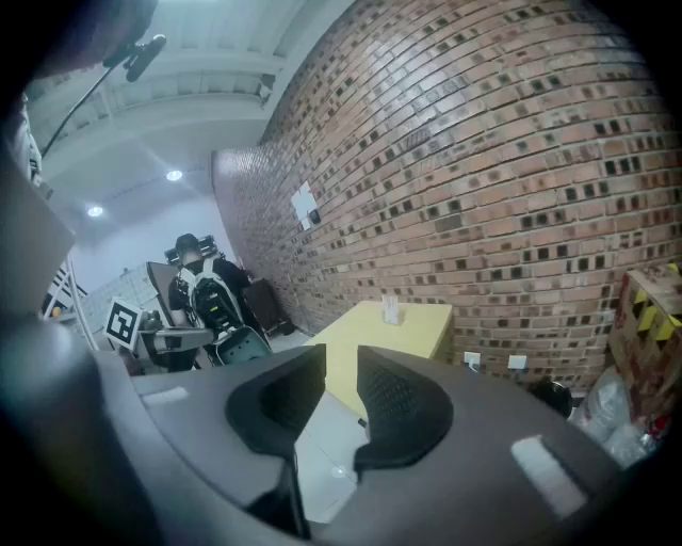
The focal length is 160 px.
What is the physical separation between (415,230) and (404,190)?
187mm

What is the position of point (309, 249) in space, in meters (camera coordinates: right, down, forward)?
(-0.277, -0.159, 1.374)

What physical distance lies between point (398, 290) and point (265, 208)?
1.696 meters

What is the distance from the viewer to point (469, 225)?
51.3 cm

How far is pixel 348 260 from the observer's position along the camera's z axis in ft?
3.544

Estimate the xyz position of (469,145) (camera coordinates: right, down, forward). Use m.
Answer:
(0.449, -0.428, 0.394)

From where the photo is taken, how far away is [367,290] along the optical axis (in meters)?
1.065

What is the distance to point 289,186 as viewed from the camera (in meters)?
1.236

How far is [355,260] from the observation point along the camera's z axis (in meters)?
1.034

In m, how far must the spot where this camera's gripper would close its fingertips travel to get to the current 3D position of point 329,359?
0.641

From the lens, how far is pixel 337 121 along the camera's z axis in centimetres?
69.8

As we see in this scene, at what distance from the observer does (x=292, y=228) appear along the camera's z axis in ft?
4.781

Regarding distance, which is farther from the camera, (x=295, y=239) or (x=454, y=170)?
(x=295, y=239)

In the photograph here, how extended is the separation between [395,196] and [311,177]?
63.3cm

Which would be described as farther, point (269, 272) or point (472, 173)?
point (269, 272)

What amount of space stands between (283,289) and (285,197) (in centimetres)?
142.6

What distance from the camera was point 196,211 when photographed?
13.408 ft

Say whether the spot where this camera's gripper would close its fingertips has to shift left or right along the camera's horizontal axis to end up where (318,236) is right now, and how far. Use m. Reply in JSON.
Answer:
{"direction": "left", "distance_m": 0.173}

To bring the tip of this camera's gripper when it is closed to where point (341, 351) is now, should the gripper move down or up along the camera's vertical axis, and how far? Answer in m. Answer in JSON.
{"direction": "down", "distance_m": 0.325}

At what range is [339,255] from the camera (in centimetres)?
112.9

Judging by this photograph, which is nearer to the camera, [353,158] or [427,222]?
[427,222]

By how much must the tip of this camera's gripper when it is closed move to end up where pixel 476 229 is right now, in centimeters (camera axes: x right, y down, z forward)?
(51.9, -19.5, 39.0)

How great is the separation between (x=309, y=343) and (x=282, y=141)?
1.489m

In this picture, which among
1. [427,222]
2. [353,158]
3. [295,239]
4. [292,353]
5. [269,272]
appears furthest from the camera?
[269,272]

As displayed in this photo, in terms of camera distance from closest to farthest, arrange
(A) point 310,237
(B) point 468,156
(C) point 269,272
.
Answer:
(B) point 468,156
(A) point 310,237
(C) point 269,272

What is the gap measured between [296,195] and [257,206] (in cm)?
105.8

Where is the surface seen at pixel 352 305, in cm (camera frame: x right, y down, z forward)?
(8.4, 30.3, 125.0)
